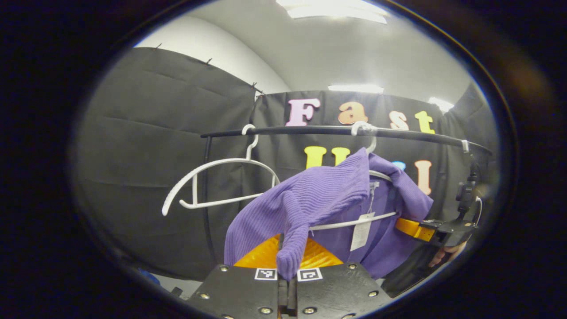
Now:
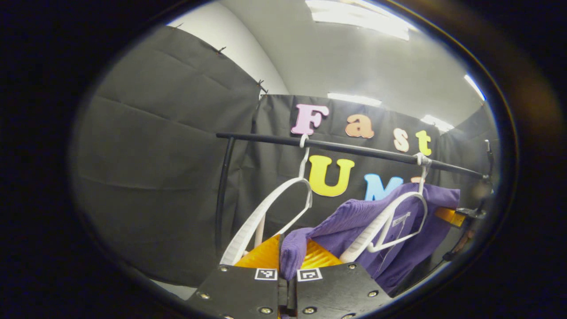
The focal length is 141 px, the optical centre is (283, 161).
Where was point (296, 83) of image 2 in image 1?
[295, 80]
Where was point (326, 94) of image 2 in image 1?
[323, 88]
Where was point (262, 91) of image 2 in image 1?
[257, 92]
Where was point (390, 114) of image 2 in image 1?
[384, 98]
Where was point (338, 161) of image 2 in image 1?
[333, 150]
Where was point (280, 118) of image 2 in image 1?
[275, 115]
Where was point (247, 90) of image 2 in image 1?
[242, 94]
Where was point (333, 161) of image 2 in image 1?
[328, 150]
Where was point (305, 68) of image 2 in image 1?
[300, 64]
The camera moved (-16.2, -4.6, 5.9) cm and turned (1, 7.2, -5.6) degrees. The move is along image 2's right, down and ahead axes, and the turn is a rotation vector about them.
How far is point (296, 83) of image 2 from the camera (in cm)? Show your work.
Same point in image 1: (295, 80)
Lens distortion: too large to triangulate
Estimated depth ≈ 274.7 cm
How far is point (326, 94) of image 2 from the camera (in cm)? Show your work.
Same point in image 1: (323, 88)
Lens distortion: too large to triangulate
Estimated depth ≈ 294.6 cm
